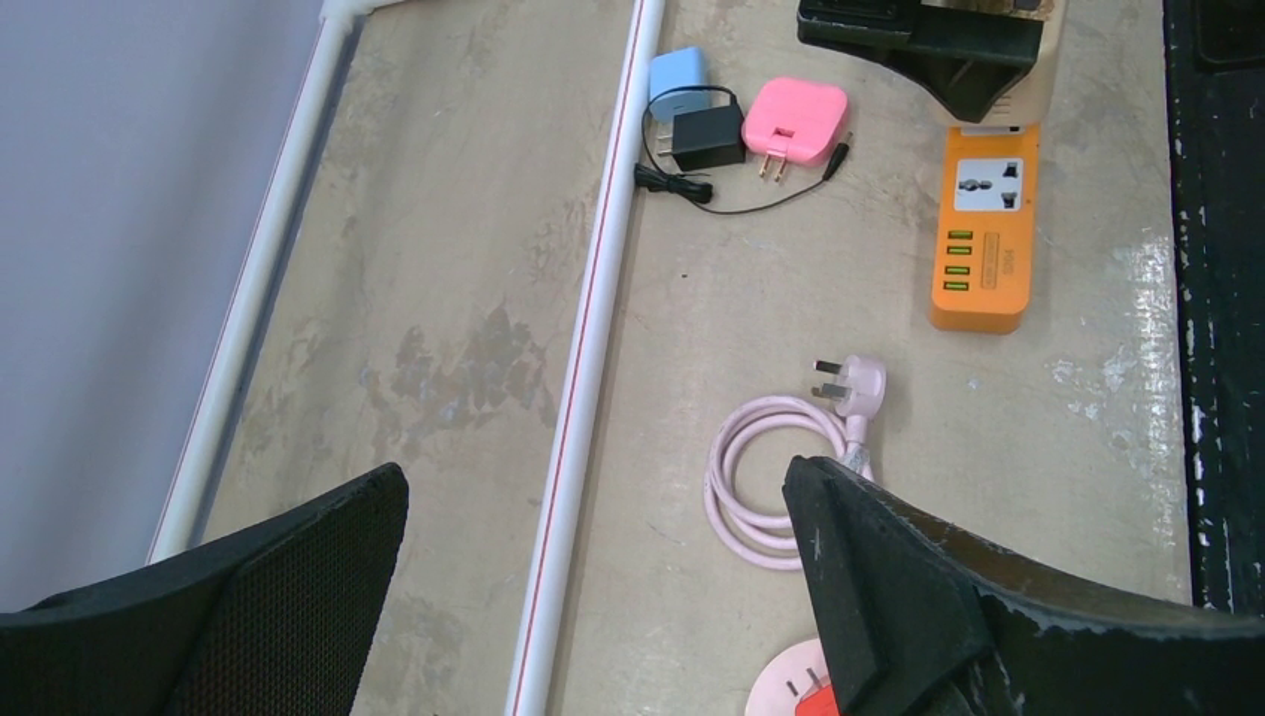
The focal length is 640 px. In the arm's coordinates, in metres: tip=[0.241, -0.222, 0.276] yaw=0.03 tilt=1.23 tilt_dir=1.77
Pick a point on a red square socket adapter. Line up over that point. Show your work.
Red square socket adapter: pixel (797, 112)
Spot straight below the gripper: (809, 545)
Offset right in the image ≈ 0.020 m
Offset up in the image ≈ 0.286 m
Image right, in the arm's axes = (cos(yaw), sin(yaw)) = (cos(0.03), sin(0.03)) = (1.000, 0.030)
Image up, in the arm's axes = (-sin(yaw), cos(yaw)) = (-0.030, 1.000)
Move = offset right · image right + offset up · image up = 0.020 · (1.000, 0.030) + 0.286 · (-0.030, 1.000) = (0.011, 0.287) m
Goal = tip + move = (0.241, -0.222) + (0.011, 0.287) = (0.252, 0.065) m
Length of the move = √(0.011² + 0.287²) = 0.287 m
Lined up before the move (within 0.02 m)? 0.287 ≥ 0.02, so no
